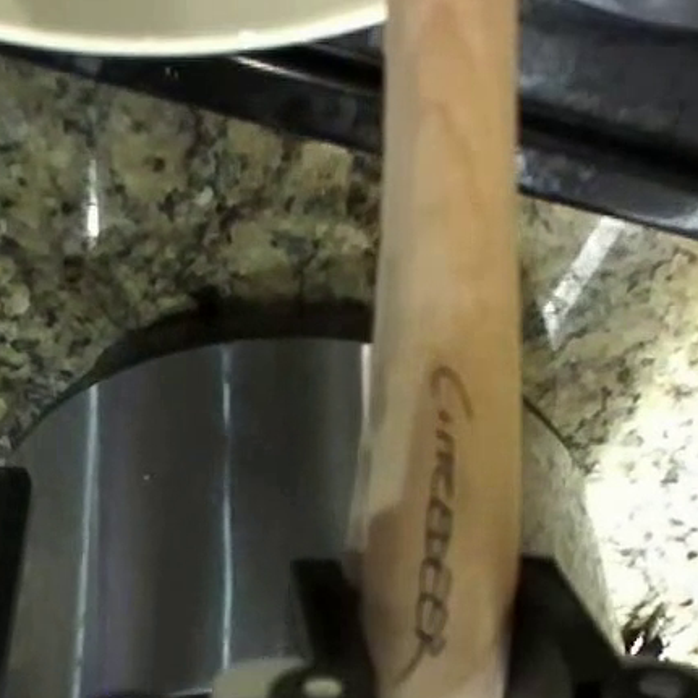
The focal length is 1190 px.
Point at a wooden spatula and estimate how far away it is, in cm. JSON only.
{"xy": [439, 475], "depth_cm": 15.9}
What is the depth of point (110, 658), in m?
0.33
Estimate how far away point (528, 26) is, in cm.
29.7
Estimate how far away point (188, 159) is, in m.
0.39
